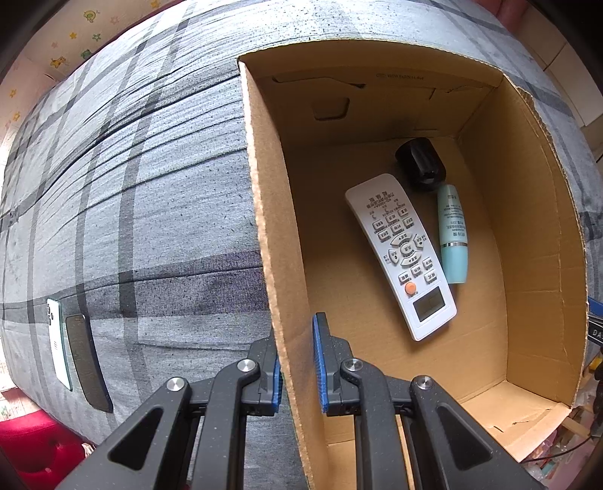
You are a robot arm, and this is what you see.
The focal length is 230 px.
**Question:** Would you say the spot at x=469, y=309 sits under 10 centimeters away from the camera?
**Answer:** Nope

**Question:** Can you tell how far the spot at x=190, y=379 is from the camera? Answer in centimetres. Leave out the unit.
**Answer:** 19.3

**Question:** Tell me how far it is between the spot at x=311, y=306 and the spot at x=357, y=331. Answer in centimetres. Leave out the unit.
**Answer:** 4.4

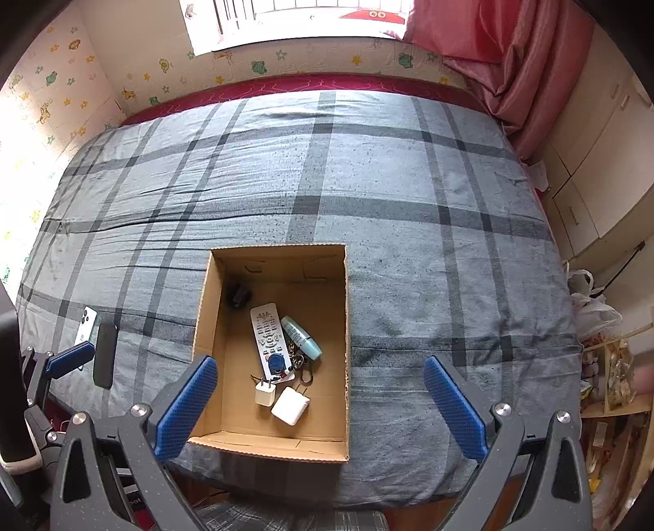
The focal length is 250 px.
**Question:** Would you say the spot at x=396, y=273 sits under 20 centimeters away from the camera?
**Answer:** Nope

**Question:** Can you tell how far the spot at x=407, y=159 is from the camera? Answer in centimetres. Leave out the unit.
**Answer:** 57.2

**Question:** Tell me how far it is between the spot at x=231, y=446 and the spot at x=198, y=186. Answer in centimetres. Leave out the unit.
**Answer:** 61.3

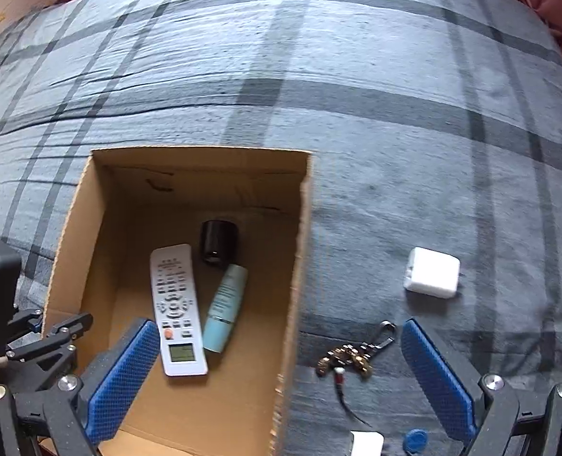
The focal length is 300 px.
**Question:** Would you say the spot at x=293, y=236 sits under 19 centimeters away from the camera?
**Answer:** Nope

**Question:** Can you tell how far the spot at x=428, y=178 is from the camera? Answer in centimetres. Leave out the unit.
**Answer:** 31.2

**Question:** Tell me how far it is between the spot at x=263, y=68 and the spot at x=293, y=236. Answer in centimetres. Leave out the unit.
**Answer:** 26.1

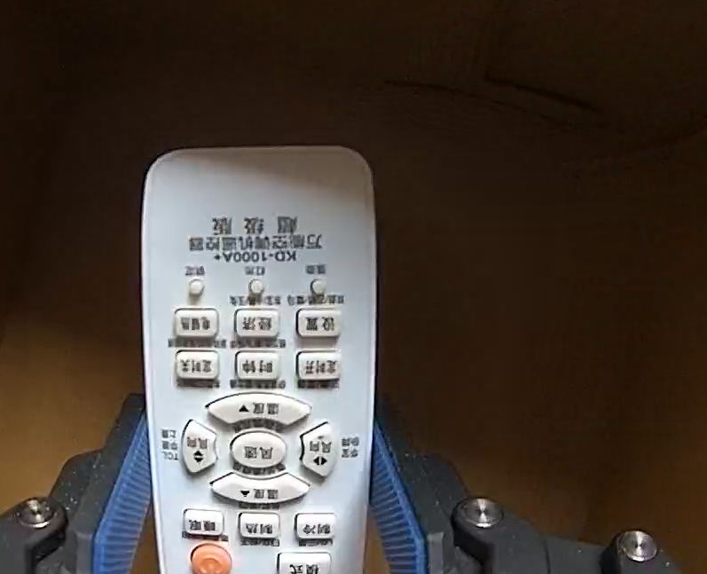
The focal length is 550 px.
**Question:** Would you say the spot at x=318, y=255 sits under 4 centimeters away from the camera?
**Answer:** Nope

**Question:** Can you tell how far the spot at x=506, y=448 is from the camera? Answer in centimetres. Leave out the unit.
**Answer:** 15.7

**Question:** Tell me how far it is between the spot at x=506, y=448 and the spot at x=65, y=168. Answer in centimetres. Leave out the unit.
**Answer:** 16.9

